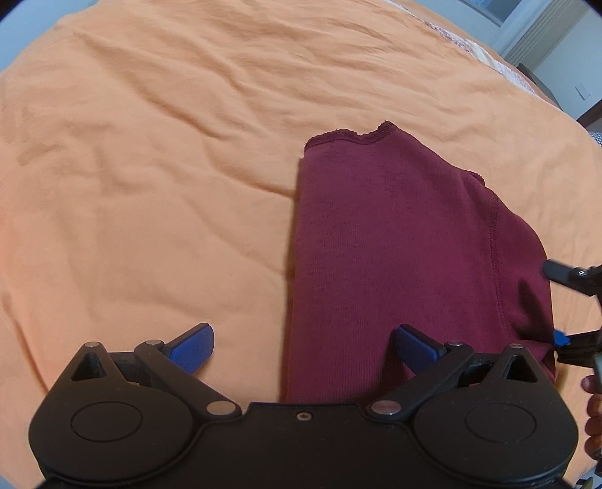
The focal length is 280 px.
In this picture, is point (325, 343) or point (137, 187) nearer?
point (325, 343)

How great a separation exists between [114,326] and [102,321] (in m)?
0.011

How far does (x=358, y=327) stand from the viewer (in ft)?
0.542

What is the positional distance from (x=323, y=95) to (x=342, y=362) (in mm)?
262

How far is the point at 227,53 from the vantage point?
10.08 inches

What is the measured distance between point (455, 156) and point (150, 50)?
0.381m

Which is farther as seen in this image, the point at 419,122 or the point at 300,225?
the point at 419,122

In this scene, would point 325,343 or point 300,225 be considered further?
point 300,225

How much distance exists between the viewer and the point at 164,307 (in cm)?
16.7

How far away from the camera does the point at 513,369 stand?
0.079 metres

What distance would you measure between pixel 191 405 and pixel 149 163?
206 millimetres

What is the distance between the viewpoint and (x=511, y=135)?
14.03 inches

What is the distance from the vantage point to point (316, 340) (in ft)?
0.527

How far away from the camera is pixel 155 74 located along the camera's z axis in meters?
0.216

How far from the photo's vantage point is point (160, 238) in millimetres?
182

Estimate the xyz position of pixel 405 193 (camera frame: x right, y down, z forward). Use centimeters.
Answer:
(8.1, -5.6, 21.8)

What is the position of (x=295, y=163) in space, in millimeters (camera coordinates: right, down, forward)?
(-10, -88, 240)

